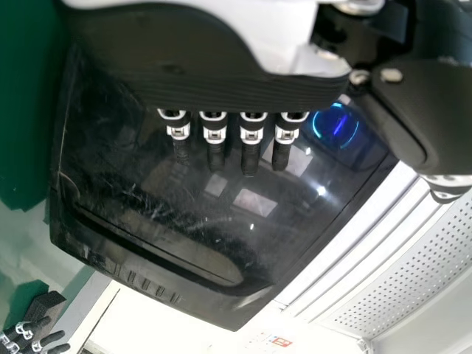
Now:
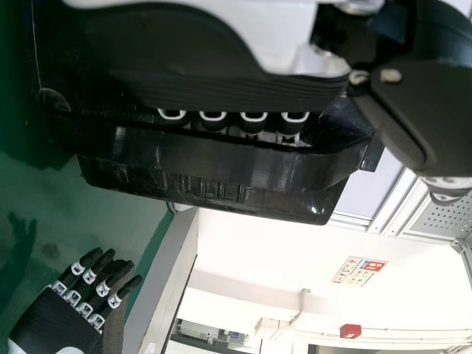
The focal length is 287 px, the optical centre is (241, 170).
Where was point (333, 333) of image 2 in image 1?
out of view
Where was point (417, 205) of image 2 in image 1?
[334, 302]
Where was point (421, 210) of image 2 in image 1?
[336, 308]
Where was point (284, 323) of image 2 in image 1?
out of view
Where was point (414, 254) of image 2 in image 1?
[321, 341]
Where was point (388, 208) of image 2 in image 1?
[306, 298]
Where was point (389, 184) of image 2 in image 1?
[313, 278]
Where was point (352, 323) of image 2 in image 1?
out of view
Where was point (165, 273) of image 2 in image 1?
[91, 303]
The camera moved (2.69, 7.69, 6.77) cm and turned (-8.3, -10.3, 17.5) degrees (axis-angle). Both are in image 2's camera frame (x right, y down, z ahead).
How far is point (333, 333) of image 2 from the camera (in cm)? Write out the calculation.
Same point in image 1: out of view, so can't triangulate
Depth ≈ 108.1 cm
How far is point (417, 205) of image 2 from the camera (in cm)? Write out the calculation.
Same point in image 1: (334, 302)
Lens distortion: too large to triangulate
Depth ≈ 72.7 cm
